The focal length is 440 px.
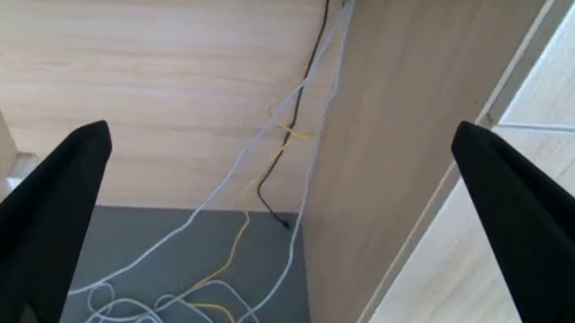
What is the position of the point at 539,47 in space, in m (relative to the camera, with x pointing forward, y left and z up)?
(0.352, -0.185, 0.084)

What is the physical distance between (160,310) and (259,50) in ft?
2.09

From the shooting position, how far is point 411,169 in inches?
22.05

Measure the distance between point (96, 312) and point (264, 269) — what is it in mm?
407

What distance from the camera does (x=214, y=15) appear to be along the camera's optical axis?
2.741 feet

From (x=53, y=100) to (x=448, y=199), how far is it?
2.749 feet

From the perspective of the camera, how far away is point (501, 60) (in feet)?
1.29

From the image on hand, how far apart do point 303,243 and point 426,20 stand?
2.528 ft

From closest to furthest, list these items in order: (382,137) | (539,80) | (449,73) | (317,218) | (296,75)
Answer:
1. (539,80)
2. (449,73)
3. (382,137)
4. (296,75)
5. (317,218)

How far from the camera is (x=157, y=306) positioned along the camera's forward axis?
3.474ft

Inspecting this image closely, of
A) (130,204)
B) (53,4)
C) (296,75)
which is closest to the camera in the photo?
(53,4)

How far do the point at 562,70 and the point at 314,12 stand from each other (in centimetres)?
54.6

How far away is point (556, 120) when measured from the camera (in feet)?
1.29

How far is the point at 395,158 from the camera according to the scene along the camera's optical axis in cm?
60.9

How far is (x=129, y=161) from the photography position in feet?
3.59

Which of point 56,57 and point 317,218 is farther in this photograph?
point 317,218

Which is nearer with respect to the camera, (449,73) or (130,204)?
(449,73)

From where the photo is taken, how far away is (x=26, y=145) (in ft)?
3.39

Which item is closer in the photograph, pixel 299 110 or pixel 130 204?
pixel 299 110

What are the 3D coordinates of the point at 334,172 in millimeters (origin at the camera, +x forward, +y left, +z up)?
(909, -91, -23)

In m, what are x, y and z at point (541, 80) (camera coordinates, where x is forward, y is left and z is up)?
(0.362, -0.193, 0.062)

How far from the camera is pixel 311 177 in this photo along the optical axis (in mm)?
1118

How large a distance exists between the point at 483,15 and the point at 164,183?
0.91 meters
